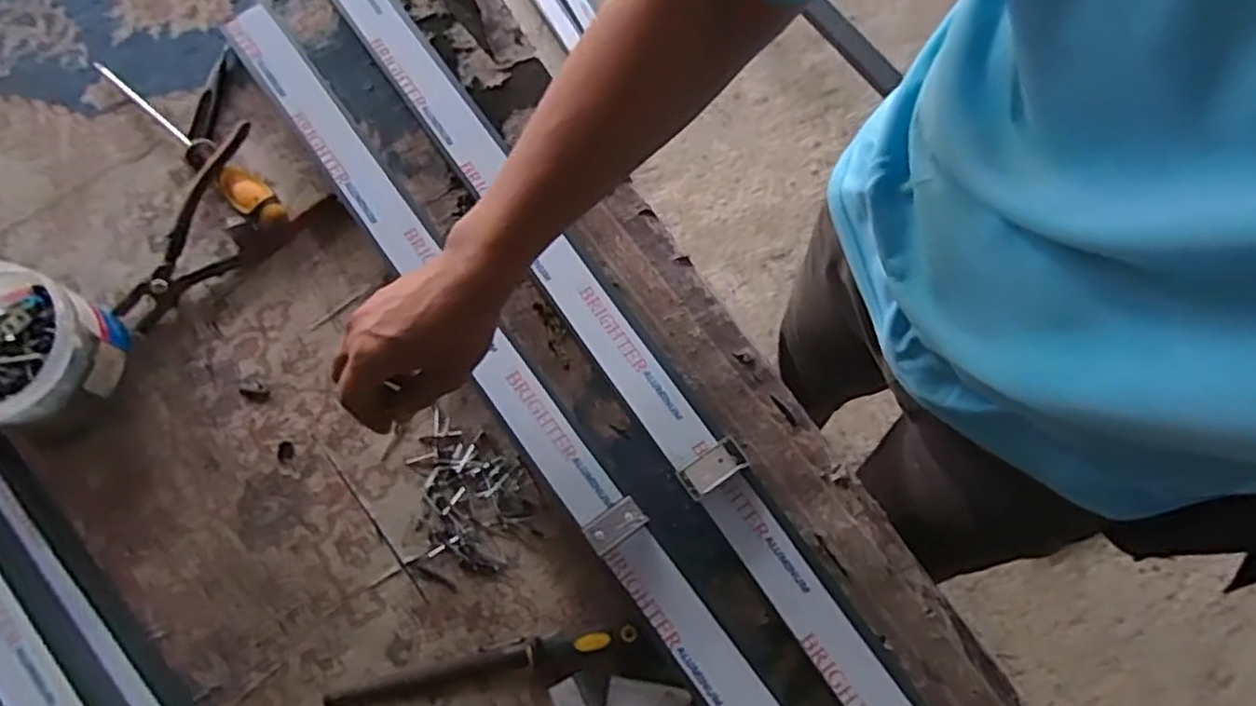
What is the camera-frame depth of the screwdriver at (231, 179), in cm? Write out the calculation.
Edge pixels: (96, 61), (267, 227)
Actual span across the view: about 21.1 cm
Span in the image = sqrt((267 - 96)^2 + (227 - 61)^2) = 238 px
Focal length: about 720 px
Distance from the camera = focal length * actual span / span in the image = 720 * 21.1 / 238 = 63.8 cm
